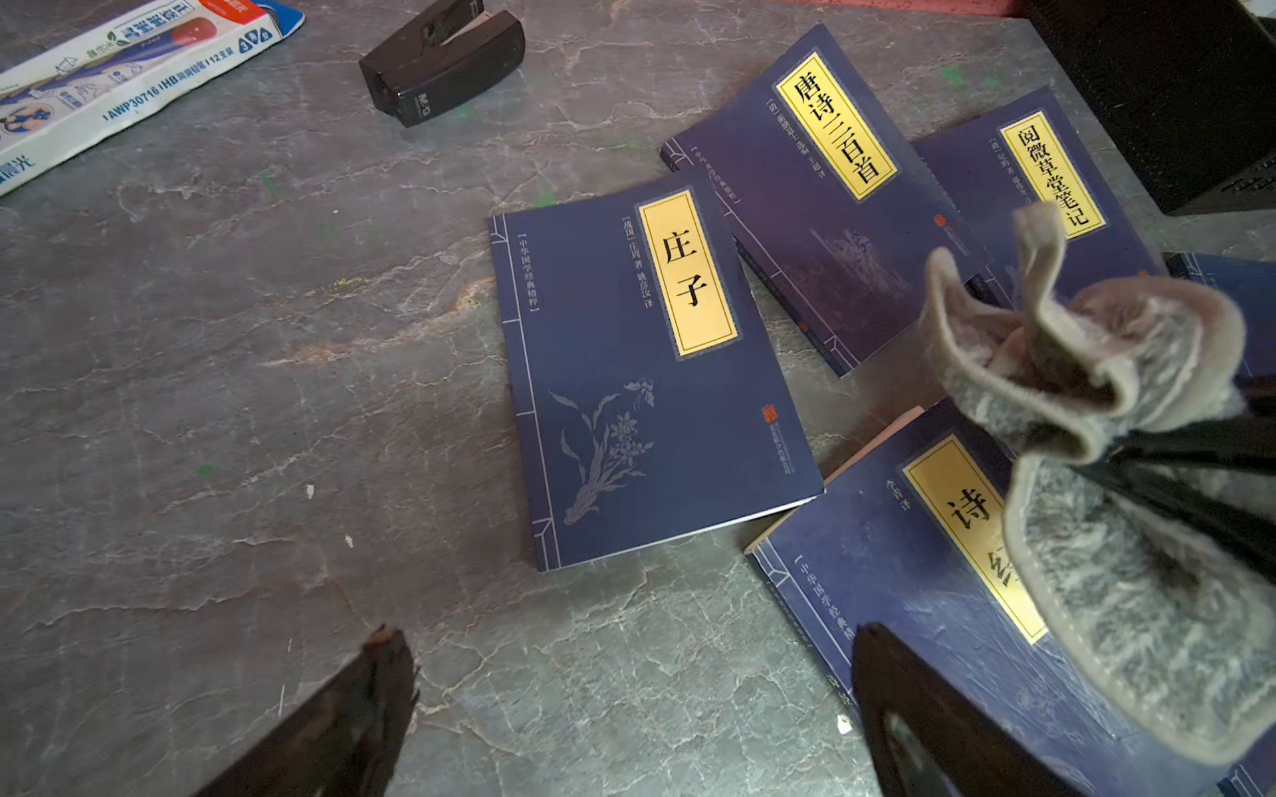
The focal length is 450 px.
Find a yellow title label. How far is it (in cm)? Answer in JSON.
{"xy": [1030, 137], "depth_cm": 33.3}
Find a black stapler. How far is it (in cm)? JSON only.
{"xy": [454, 51], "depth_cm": 27.8}
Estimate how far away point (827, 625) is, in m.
0.20
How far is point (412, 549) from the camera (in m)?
0.20
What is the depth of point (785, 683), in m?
0.20
